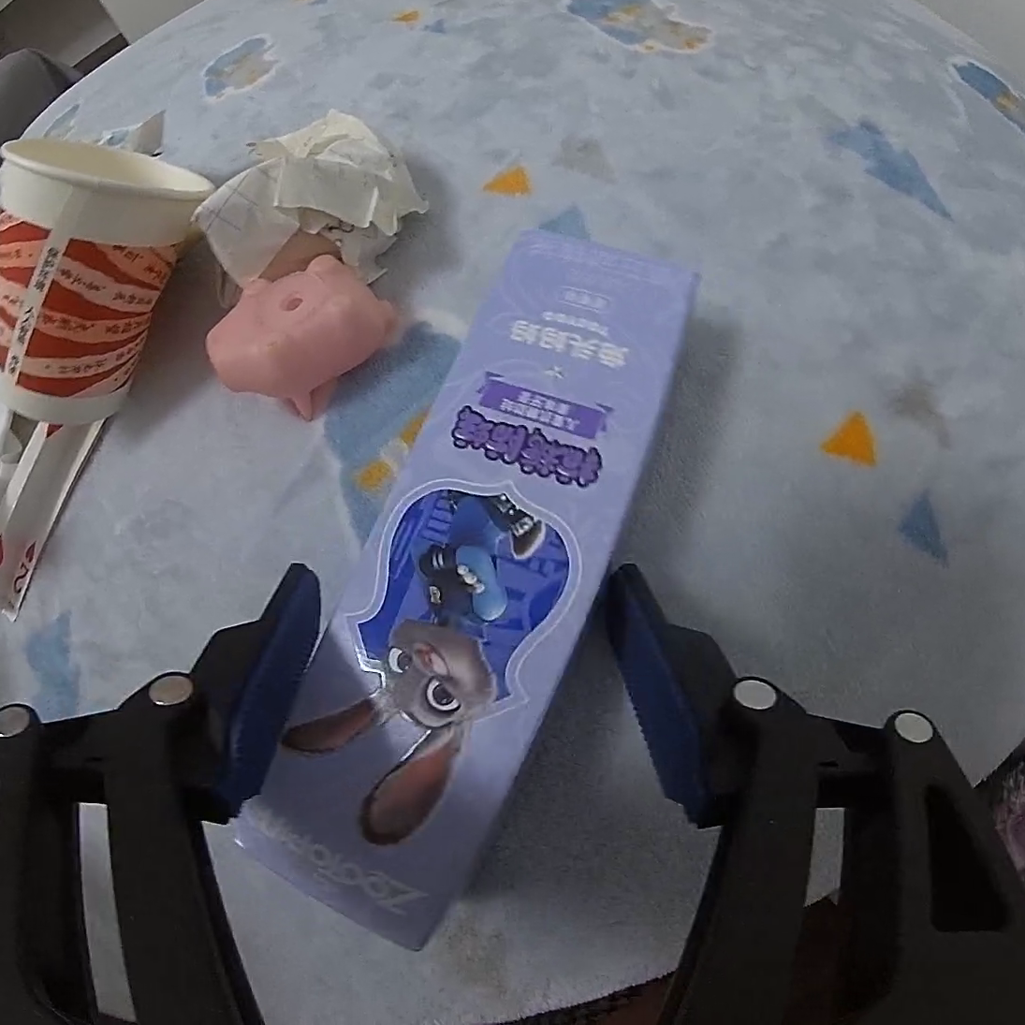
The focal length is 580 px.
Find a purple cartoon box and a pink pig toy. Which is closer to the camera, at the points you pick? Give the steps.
Purple cartoon box: at (534, 464), depth ≈ 10.8 cm
Pink pig toy: at (300, 338), depth ≈ 13.9 cm
Depths: 10.8 < 13.9
Closer: purple cartoon box
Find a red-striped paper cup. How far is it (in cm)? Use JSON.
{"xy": [85, 296], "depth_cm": 13.1}
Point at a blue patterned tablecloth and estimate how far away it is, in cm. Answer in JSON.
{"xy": [787, 202], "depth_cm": 15.3}
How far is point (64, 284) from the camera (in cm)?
12.6
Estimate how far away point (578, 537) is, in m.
0.102
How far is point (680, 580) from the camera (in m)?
0.121
